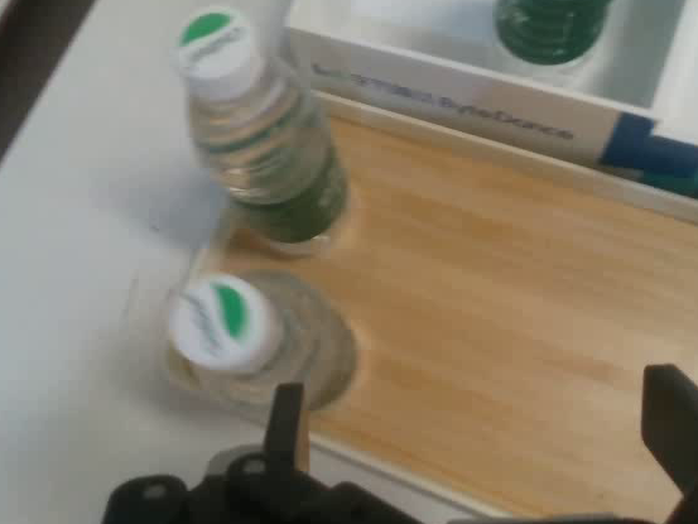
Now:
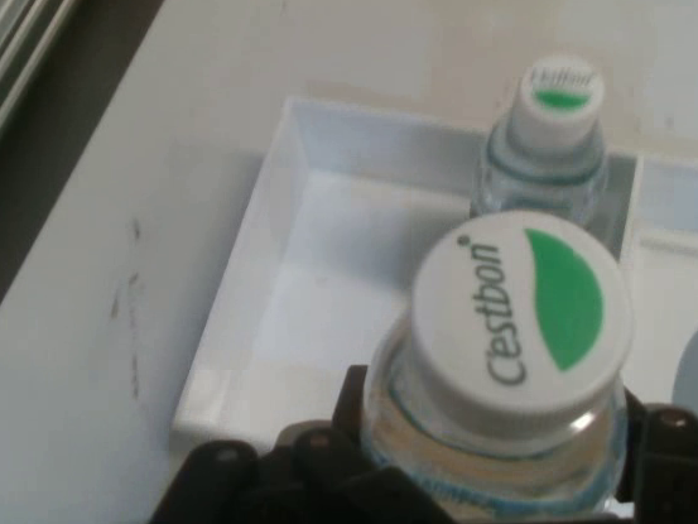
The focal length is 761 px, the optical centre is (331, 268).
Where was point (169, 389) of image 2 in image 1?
[268, 39]
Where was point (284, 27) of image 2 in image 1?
out of view
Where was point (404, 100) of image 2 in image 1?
out of view
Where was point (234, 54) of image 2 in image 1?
out of view
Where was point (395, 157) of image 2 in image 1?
out of view
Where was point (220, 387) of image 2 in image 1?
[321, 17]
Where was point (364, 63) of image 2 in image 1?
out of view
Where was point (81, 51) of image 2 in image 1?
out of view
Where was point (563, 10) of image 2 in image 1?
out of view
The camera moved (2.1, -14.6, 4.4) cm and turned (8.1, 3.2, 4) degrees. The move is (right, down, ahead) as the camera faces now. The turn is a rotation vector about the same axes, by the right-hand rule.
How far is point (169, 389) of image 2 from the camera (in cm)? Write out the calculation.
Match in image 1: (268, 39)
Lens distortion: small
With the camera's turn undone = (268, 39) rotated by (-8.1, -3.2, -4) degrees = (216, 157)
Parallax in y = 157 - 389 = -232 px
Pixels from centre = 157 - 268 = -111 px
Depth = (focal length · move down - pixels from centre · move ahead) / parallax = (761 · (-14.6) - (-111) · 4.4) / (-232) = (-11110.6 - (-488.4)) / (-232) = -10622.2 / (-232) = 45.8 cm
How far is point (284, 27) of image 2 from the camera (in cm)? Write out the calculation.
Match in image 1: out of view, so can't triangulate
Depth ≈ 54.8 cm
